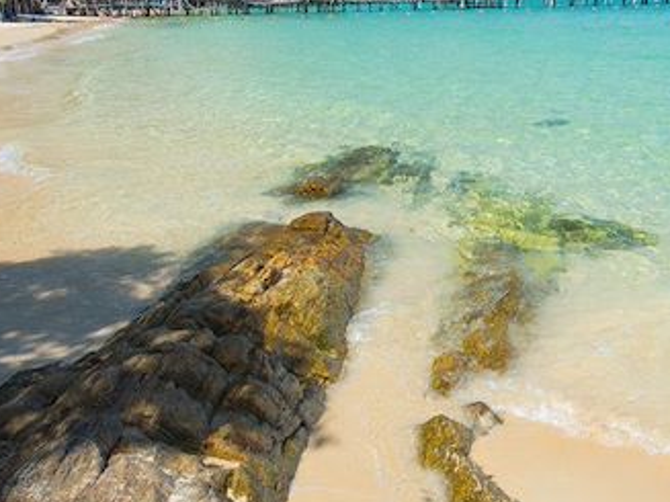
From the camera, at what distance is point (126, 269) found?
8.90 metres

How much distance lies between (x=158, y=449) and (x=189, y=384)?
2.66 feet

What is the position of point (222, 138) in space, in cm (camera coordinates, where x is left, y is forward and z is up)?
(233, 1641, 248)

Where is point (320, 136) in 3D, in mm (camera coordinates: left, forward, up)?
(251, 16503, 2576)

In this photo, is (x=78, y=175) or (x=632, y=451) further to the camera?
(x=78, y=175)

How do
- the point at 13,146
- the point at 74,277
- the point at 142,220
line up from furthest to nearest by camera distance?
the point at 13,146
the point at 142,220
the point at 74,277

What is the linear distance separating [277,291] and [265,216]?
4.04 meters

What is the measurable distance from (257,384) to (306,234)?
3692mm

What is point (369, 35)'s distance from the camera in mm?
52451

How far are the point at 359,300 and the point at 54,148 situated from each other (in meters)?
9.94

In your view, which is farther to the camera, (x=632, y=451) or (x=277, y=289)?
(x=277, y=289)

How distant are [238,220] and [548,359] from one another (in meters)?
5.42

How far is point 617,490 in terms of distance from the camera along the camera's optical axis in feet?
15.8

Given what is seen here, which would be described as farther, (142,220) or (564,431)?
(142,220)

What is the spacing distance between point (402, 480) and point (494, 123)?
13.4m

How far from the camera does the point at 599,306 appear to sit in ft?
24.4

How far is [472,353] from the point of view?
21.5ft

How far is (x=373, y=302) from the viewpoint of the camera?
7.88m

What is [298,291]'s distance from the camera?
6.97 m

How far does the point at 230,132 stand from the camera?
17.1 meters

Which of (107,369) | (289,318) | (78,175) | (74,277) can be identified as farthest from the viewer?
(78,175)

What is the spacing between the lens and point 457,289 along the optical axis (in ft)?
26.2

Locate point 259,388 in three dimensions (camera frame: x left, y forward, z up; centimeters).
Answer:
(48, 537, -93)
